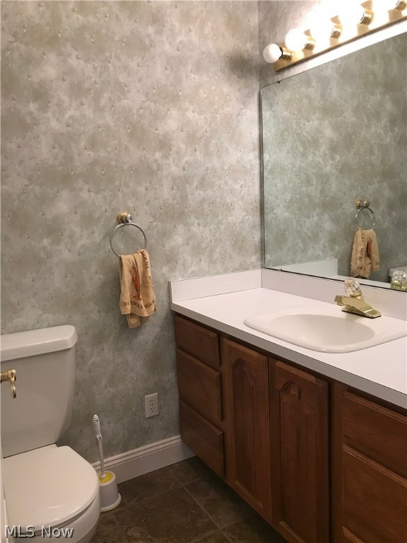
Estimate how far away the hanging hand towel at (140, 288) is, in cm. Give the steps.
Edge pixels: (128, 254), (139, 326)
True size: about 32.5 cm
Apparent size = sqrt((139 - 128)^2 + (326 - 254)^2) = 73 px
Focal length: about 440 px
Depth = focal length * true size / apparent size = 440 * 32.5 / 73 = 195.9 cm
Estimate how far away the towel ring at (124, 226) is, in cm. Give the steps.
Edge pixels: (108, 240), (147, 240)
True size: about 16.9 cm
Apparent size = 147 - 108 = 39 px
Depth = focal length * true size / apparent size = 440 * 16.9 / 39 = 190.7 cm
